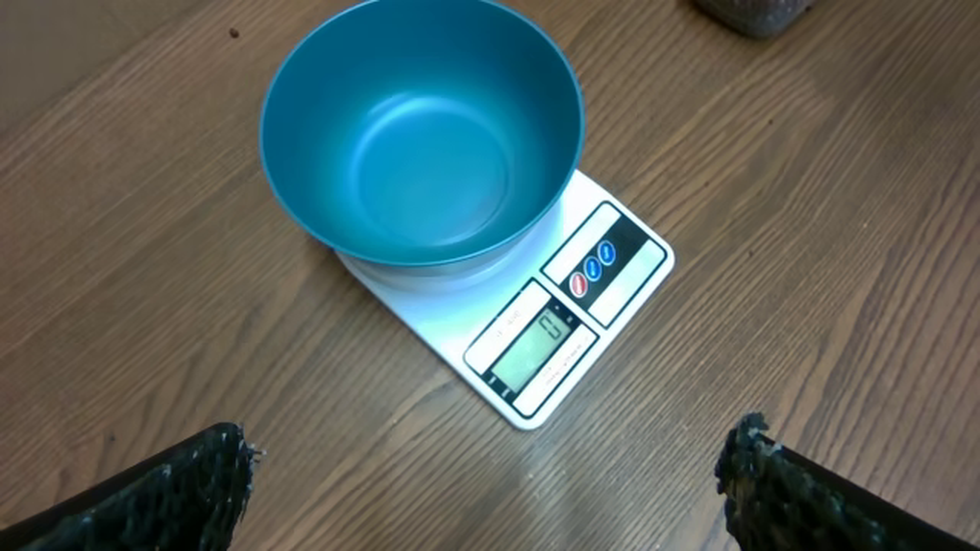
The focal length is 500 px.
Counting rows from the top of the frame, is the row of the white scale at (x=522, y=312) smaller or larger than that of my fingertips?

Smaller.

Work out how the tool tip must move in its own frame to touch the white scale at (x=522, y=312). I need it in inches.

Right 0.7 inches; down 3.2 inches; forward 7.6 inches.

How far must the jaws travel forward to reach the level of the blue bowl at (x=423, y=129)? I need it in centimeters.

26.2 centimeters.

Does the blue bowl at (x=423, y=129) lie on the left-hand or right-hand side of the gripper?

Left.

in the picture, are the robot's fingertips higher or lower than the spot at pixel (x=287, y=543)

Higher.

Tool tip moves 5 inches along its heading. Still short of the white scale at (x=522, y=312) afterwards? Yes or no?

Yes.

